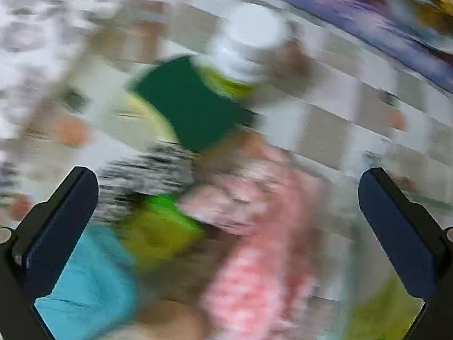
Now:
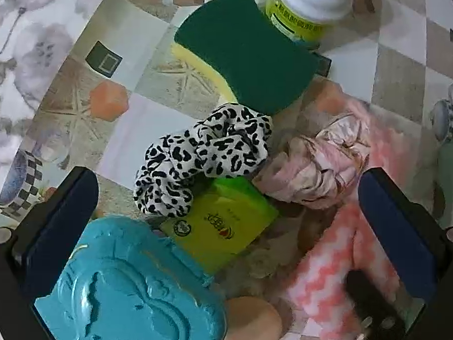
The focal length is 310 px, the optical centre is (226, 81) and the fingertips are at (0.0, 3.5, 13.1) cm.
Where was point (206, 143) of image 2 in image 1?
[144, 170]
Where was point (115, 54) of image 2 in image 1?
[83, 96]
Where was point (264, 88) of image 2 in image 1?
[194, 133]
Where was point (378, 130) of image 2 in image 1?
[294, 175]
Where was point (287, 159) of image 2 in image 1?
[210, 190]
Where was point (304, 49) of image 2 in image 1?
[230, 104]
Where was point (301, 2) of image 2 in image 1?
[226, 66]
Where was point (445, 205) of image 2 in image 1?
[362, 245]
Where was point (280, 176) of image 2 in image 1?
[204, 203]
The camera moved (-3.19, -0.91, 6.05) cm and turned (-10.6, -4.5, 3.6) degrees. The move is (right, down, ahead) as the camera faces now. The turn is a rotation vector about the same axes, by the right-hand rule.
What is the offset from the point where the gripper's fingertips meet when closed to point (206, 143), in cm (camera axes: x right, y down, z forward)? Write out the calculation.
In image 1: (144, 170)
Lens distortion: too large to triangulate
Depth ~ 16.9 cm
Right of the camera = (x - centre x) * depth / focal length = (206 - 226) * 16.9 / 310 = -1.1 cm
Down from the camera = (y - centre y) * depth / focal length = (143 - 81) * 16.9 / 310 = 3.4 cm
From the fingertips = (right, down, depth) - fingertips = (-1.1, 3.4, 16.9) - (0.0, 3.5, 13.1) = (-1.1, -0.1, 3.8) cm
Would the fingertips close on that exact spot? no
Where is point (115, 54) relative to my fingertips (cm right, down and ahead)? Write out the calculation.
In image 1: (83, 96)
Lens distortion: too large to triangulate
Depth ~ 23.6 cm
Right of the camera ~ -8.8 cm
Down from the camera ~ -2.2 cm
From the fingertips = (right, down, depth) - fingertips = (-8.8, -2.2, 23.6) - (0.0, 3.5, 13.1) = (-8.8, -5.7, 10.5) cm
Would the fingertips close on that exact spot? no
